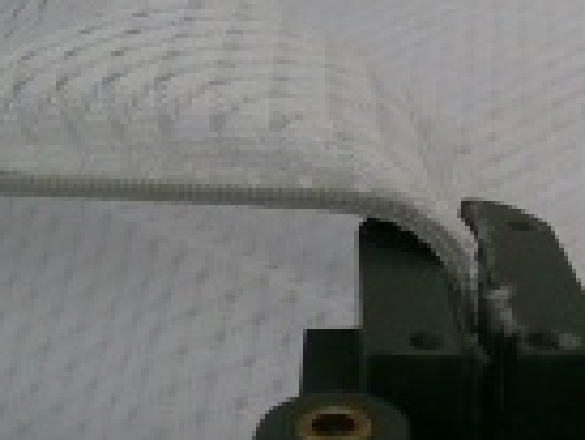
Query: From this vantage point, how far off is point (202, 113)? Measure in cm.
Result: 13.4
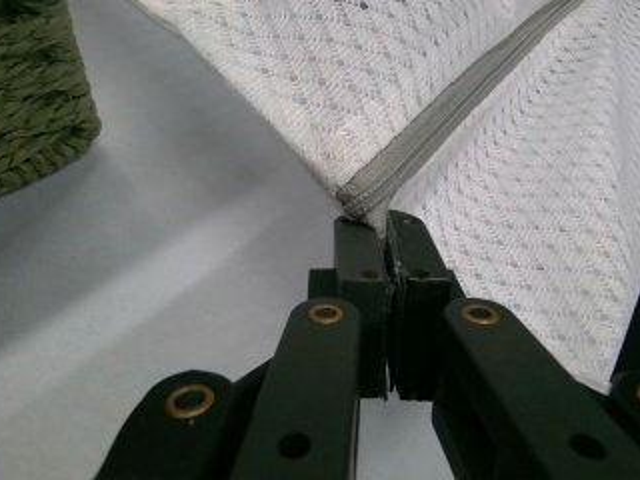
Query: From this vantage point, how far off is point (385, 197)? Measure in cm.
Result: 10.4
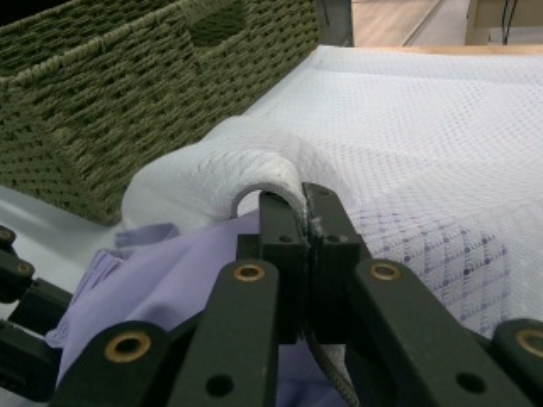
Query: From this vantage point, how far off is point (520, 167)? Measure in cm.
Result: 24.3
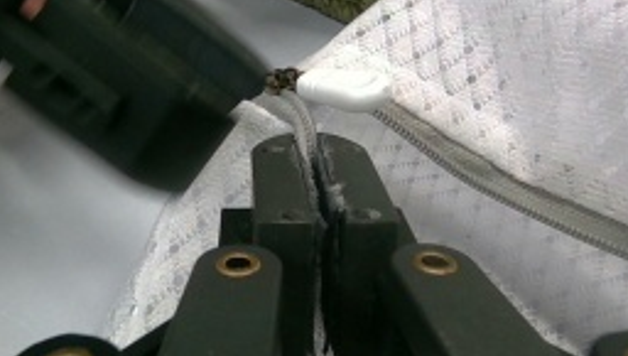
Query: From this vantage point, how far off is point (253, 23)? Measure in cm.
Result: 20.7
